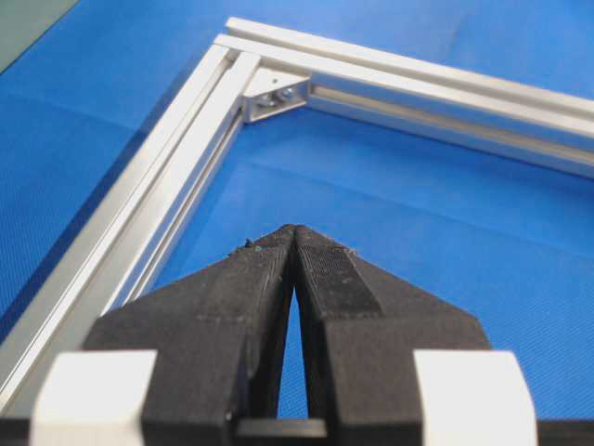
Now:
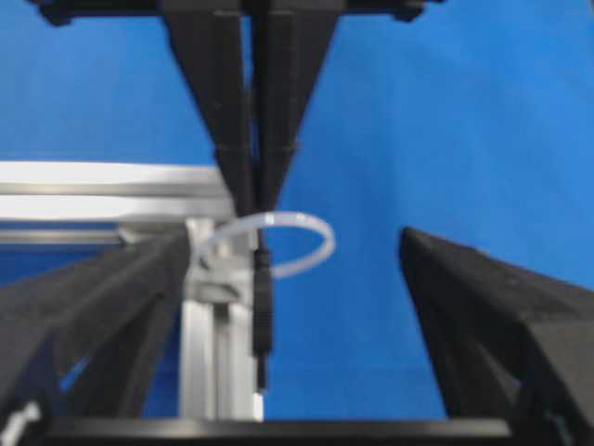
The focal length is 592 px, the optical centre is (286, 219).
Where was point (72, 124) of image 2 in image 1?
[540, 81]
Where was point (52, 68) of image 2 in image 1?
[516, 39]
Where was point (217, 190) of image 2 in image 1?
out of view
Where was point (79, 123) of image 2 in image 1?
[545, 81]
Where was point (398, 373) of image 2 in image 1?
out of view
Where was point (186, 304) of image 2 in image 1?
out of view
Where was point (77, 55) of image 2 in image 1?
[535, 34]
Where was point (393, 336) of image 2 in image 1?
out of view
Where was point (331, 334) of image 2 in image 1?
out of view
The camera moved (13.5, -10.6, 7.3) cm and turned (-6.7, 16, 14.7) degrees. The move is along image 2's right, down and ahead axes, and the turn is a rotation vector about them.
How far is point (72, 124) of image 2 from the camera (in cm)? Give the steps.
Match in image 1: (540, 81)
Lens distortion: small
Corrected for the turn = (540, 81) rotated by (6.7, -16, -14.7) degrees = (319, -20)
Shift in x = 319 - 72 = 247 px
Pixels from centre = 319 - 286 = 33 px
Depth = (focal length * move right - pixels from centre * move ahead) / shift = (592 * 13.5 - 33 * 7.3) / 247 = (7992 - 240.9) / 247 = 7751.1 / 247 = 31.4 cm
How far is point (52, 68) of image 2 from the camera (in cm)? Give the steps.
Match in image 1: (516, 39)
Lens distortion: small
Corrected for the turn = (516, 39) rotated by (6.7, -16, -14.7) degrees = (288, -59)
Shift in x = 288 - 52 = 236 px
Pixels from centre = 288 - 286 = 2 px
Depth = (focal length * move right - pixels from centre * move ahead) / shift = (592 * 13.5 - 2 * 7.3) / 236 = (7992 - 14.6) / 236 = 7977.4 / 236 = 33.8 cm
